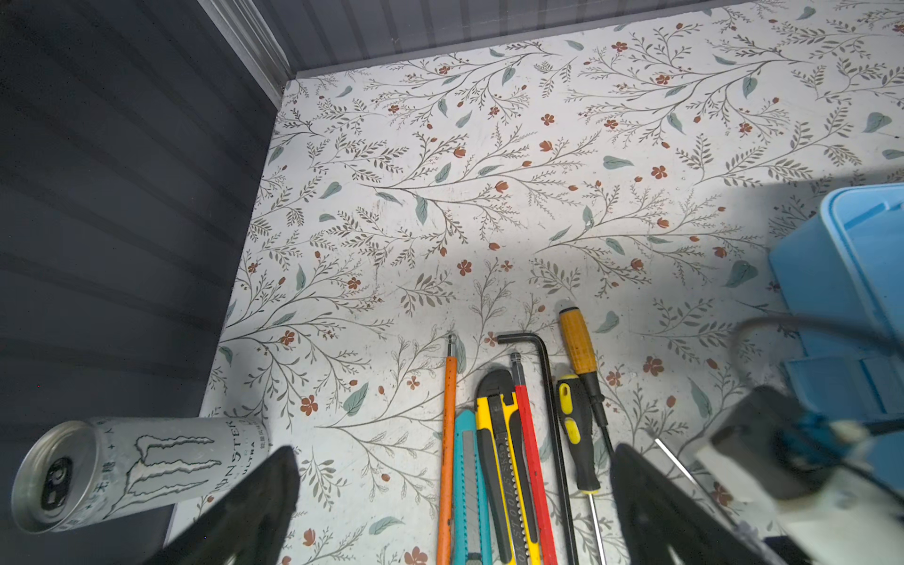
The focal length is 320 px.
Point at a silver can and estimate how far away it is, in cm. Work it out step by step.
Position in the image: (101, 469)
Edge pixels: (126, 418), (148, 509)
Apparent span = √((148 − 126)² + (509 − 418)²) = 94 px
Physical span ≈ 5.9 cm
Distance from the camera = focal length × physical span ÷ apparent span = 320 × 5.9 ÷ 94 = 20.1 cm
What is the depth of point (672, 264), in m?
0.31
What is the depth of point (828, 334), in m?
0.24
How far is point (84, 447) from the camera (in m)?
0.19
